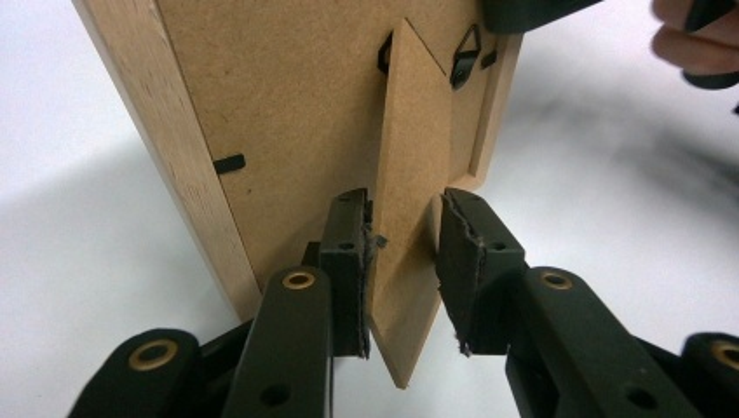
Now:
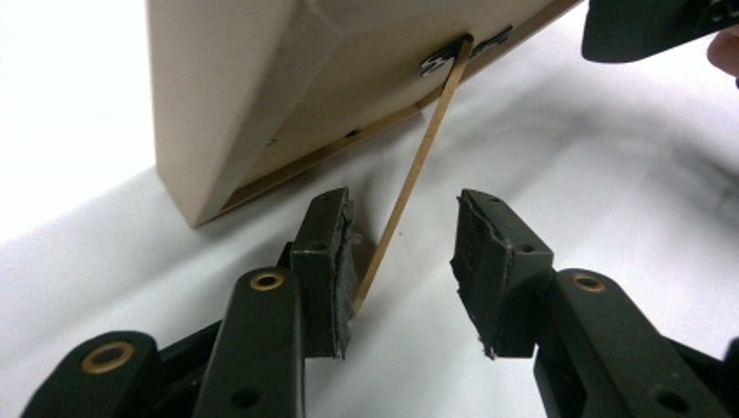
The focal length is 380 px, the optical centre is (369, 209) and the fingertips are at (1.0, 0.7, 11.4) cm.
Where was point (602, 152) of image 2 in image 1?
[581, 138]
